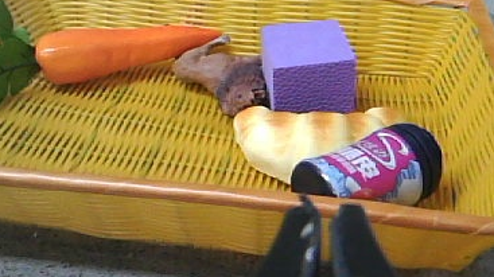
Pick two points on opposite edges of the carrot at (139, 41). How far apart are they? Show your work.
True size: about 13.2 cm
Endpoints: (37, 62), (209, 28)
Apparent size = sqrt((209 - 37)^2 + (62 - 28)^2) = 175 px
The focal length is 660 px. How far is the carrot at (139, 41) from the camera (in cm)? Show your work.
Depth = focal length * true size / apparent size = 660 * 13.2 / 175 = 49.8 cm
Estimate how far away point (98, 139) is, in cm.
45.6
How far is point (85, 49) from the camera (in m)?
0.499
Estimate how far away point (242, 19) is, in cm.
55.8
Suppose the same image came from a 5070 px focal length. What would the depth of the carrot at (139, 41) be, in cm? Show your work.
Depth = focal length * true size / apparent size = 5070 * 13.2 / 175 = 382.4 cm
